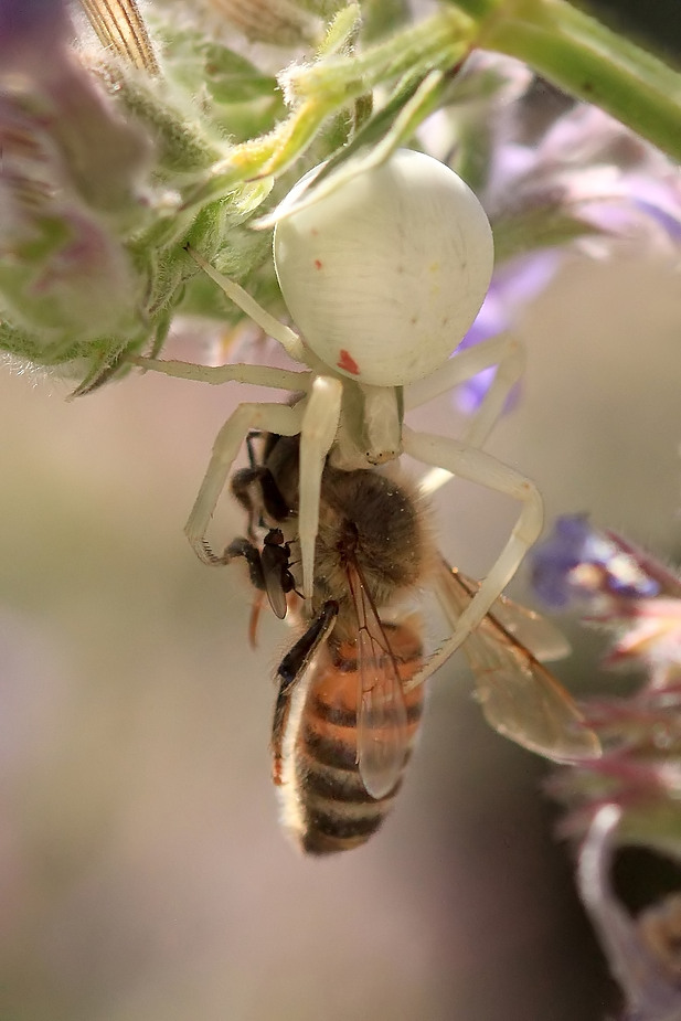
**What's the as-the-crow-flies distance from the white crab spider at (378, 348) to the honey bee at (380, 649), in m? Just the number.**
0.012

